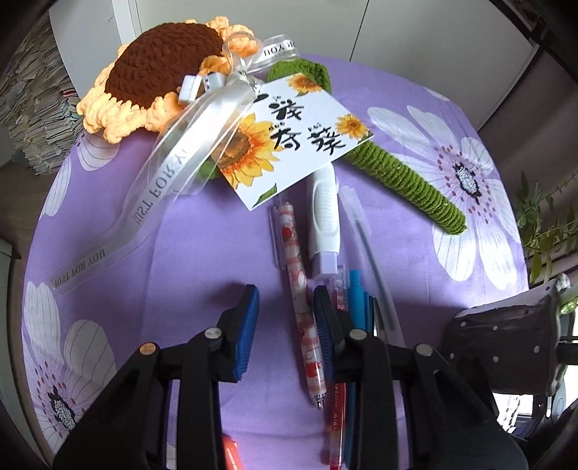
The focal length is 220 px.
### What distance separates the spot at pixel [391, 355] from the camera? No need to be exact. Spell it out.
Three inches

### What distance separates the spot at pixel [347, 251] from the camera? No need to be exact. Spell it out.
Six inches

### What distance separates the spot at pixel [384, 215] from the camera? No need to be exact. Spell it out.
Six inches

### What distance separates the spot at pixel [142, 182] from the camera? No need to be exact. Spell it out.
Four inches

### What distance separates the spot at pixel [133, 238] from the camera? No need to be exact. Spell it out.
Five inches

